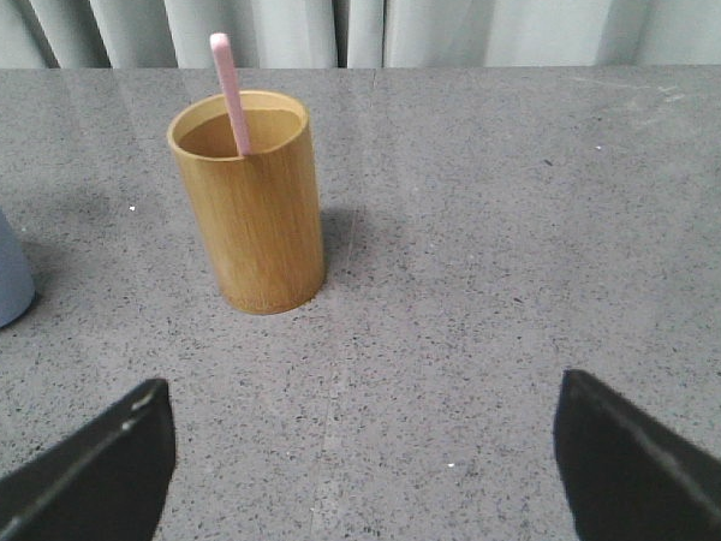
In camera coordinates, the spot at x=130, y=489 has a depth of 94 mm.
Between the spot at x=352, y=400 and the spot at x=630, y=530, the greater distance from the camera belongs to the spot at x=352, y=400.
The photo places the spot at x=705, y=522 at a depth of 69 mm.
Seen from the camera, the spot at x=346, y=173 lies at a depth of 531 mm.
